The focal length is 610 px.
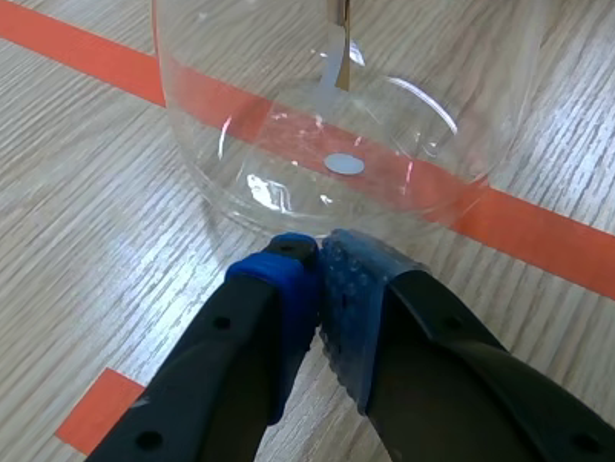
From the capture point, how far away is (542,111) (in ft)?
0.65

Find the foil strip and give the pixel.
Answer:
(341,54)

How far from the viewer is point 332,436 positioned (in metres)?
0.14

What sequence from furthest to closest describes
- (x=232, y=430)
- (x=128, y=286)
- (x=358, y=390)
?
(x=128, y=286), (x=358, y=390), (x=232, y=430)

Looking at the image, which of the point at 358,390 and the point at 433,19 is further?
the point at 433,19

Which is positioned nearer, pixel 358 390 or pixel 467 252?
pixel 358 390

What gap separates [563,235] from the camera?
167mm

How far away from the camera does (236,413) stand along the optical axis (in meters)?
0.08

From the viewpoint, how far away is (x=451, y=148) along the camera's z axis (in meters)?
0.19

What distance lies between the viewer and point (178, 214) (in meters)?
0.18

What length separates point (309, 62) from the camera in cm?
21.6

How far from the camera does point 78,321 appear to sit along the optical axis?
157 millimetres

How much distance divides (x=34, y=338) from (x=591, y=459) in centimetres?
13.6

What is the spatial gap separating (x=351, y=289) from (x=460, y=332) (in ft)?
0.08

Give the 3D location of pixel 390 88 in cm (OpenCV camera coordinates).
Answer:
(2.8, -4.8, 20.5)

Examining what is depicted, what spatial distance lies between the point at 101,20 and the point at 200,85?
6.6 cm

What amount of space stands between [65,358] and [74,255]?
0.107 feet

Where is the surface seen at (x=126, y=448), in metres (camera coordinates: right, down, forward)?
(-0.020, 0.024, 0.065)
